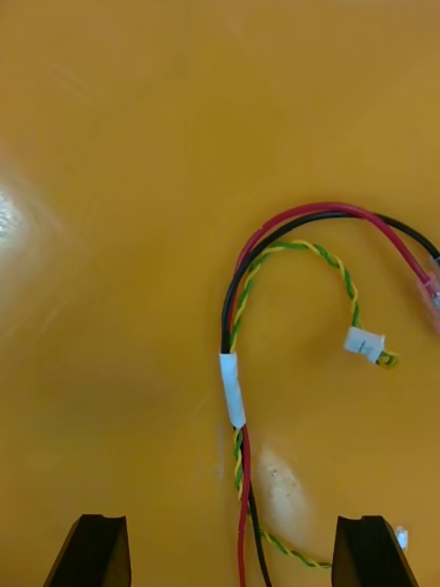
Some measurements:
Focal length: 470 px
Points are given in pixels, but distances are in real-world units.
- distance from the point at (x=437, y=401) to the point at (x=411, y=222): 5.6cm
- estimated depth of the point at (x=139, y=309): 12.9cm
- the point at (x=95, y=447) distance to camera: 14.6cm
